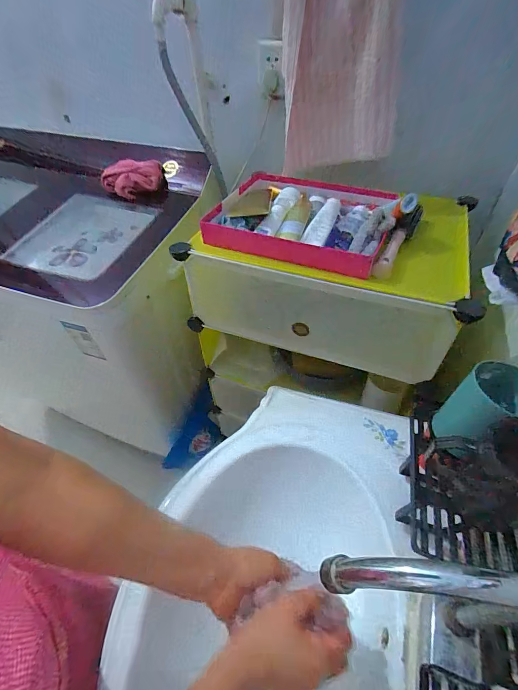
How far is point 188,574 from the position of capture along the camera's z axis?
0.321 m

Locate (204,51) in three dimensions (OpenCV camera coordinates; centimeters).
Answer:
(-11.9, -64.3, 71.6)

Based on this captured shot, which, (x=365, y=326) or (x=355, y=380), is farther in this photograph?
(x=355, y=380)

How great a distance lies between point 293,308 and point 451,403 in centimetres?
27.0

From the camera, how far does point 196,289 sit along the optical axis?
0.618m

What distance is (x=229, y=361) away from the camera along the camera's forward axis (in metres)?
0.811

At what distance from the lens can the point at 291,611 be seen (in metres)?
0.331

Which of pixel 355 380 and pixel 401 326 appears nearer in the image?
pixel 401 326

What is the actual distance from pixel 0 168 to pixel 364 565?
4.215ft

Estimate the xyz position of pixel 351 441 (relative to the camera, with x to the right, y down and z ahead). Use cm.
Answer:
(15.1, 15.8, 53.3)

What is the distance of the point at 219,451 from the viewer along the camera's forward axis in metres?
0.543

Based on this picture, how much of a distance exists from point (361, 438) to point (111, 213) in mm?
741

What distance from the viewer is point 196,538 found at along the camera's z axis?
333mm

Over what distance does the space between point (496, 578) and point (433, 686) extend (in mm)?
149

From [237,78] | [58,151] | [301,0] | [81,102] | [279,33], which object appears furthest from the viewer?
[58,151]

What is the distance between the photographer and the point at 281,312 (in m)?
0.573

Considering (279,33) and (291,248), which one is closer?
(291,248)

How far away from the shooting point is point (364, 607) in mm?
423

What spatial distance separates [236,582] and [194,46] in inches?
37.18

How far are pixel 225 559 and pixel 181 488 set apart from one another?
19.7 cm

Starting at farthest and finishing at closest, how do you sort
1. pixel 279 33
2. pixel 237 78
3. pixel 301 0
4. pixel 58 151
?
pixel 58 151
pixel 237 78
pixel 279 33
pixel 301 0

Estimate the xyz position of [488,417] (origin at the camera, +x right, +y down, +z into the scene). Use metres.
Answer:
(0.270, 0.086, 0.384)

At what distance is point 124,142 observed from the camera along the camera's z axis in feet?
2.781
